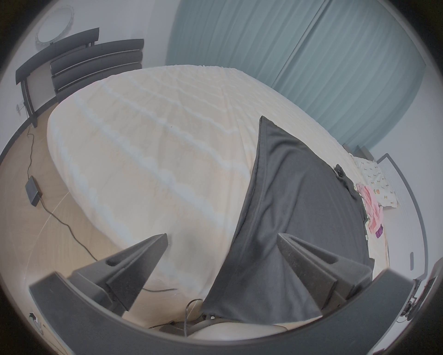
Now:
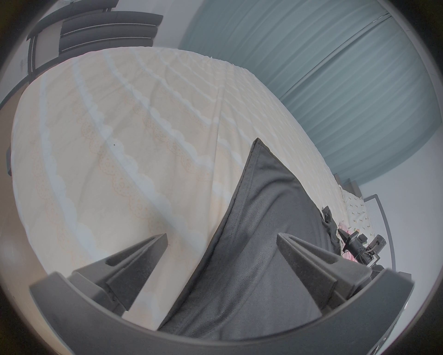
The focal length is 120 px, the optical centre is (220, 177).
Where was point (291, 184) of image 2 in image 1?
[298, 146]
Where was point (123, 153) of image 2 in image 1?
[180, 130]
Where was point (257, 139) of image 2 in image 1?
[262, 116]
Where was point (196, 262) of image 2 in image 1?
[247, 187]
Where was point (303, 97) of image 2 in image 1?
[292, 80]
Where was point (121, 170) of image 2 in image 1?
[183, 138]
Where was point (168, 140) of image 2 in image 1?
[204, 122]
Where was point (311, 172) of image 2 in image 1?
[315, 141]
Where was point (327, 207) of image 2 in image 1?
[338, 165]
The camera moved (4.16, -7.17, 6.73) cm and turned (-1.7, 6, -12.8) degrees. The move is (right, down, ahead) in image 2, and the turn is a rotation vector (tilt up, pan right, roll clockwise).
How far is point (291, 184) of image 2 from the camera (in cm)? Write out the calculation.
Same point in image 1: (298, 146)
Lens distortion: too large to triangulate
Estimated depth ≈ 27.7 cm
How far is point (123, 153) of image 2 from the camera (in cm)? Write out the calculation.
Same point in image 1: (180, 130)
Lens distortion: too large to triangulate
Estimated depth ≈ 10.9 cm
